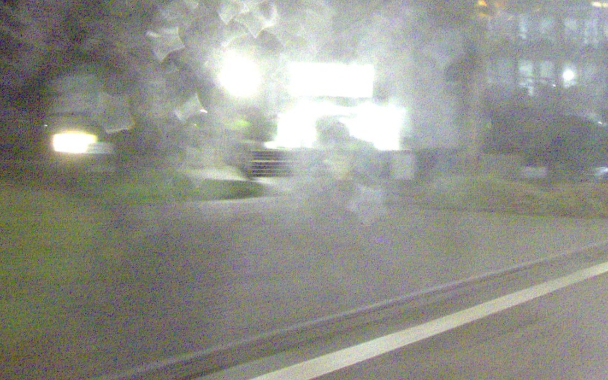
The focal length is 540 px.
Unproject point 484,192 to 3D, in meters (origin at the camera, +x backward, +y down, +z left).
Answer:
(-12.26, 0.05, -4.04)

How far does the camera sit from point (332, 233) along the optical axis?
873 cm

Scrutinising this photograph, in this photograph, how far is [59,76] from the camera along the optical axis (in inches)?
532

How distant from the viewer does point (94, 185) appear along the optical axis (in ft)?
44.8

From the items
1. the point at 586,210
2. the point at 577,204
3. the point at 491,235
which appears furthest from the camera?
the point at 577,204

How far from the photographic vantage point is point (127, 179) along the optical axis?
54.5ft

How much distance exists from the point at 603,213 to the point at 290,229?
7.21 m

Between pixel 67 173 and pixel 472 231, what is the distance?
8.41 metres

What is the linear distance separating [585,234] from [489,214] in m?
2.16

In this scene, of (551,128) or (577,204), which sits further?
(551,128)

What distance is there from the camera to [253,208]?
11199 millimetres

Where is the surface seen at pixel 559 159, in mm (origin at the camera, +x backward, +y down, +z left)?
(-27578, -1524, -12931)

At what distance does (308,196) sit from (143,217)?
491 cm

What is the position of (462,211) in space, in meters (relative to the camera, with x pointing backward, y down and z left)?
(-11.50, 0.42, -3.33)

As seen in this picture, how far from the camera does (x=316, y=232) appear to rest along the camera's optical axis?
28.9 feet

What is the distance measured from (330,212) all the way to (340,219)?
807 mm

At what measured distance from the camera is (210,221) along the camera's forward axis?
9.46 meters

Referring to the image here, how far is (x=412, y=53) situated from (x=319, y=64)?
12.9m

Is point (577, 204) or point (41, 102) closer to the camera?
point (577, 204)

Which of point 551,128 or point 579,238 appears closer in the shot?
point 579,238

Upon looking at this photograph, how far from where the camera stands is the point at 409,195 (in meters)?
14.0

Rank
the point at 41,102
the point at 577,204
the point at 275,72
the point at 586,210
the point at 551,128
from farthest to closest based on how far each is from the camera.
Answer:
the point at 275,72 > the point at 551,128 > the point at 41,102 > the point at 577,204 > the point at 586,210

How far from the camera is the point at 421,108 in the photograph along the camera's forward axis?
117 ft
